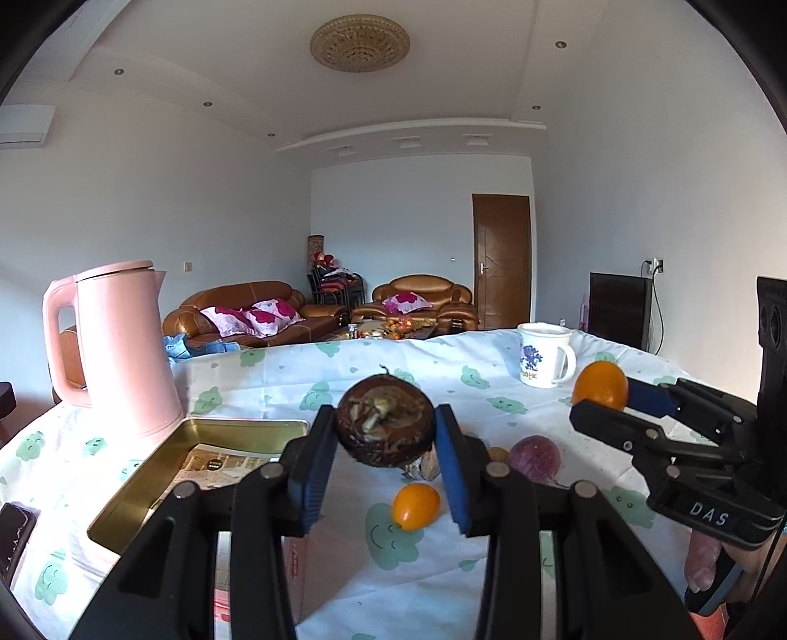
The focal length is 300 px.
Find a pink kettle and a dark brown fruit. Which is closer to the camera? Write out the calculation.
Pink kettle: at (129, 381), depth: about 26.2 cm
Dark brown fruit: at (383, 416), depth: about 10.2 cm
Compare the depths: 10.2 < 26.2
Closer: dark brown fruit
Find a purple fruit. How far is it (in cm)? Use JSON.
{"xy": [534, 456], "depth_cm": 21.6}
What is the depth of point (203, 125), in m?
2.19
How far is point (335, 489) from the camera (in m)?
0.25
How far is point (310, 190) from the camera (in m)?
4.50
